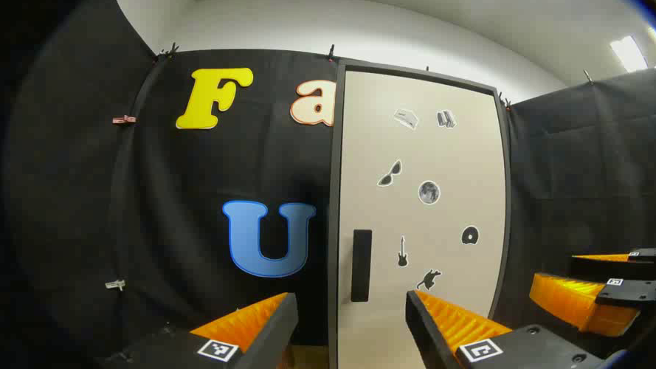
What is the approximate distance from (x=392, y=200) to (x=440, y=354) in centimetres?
35.5

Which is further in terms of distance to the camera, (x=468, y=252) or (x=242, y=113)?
(x=242, y=113)

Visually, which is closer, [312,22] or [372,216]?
[372,216]

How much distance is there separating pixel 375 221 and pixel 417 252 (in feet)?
0.350

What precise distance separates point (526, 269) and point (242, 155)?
1.439m

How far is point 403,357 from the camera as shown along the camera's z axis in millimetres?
372

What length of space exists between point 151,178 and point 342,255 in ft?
2.594

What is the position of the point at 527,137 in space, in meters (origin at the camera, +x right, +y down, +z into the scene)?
(1.122, -0.306, 0.960)

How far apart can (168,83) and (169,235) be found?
72.6 cm

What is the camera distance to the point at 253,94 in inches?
32.89

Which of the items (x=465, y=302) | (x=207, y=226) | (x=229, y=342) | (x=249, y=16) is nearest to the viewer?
(x=229, y=342)

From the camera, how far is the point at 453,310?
3.97 inches

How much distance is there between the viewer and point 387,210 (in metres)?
0.406

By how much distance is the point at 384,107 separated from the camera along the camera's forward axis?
43.2cm

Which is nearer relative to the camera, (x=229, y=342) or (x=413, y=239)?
(x=229, y=342)

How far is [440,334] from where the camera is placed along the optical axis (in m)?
0.080

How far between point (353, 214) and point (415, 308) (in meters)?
0.289

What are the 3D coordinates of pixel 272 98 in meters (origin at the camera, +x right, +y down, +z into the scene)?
(-0.222, -0.377, 0.849)

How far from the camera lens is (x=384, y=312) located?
1.256 ft

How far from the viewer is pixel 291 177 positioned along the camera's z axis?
0.818m

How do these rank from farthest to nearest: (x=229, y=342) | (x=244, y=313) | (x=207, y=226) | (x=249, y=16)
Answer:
(x=249, y=16) → (x=207, y=226) → (x=244, y=313) → (x=229, y=342)

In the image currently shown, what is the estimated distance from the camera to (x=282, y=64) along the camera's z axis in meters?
0.881

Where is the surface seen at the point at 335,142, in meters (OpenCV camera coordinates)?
(0.013, -0.087, 0.418)
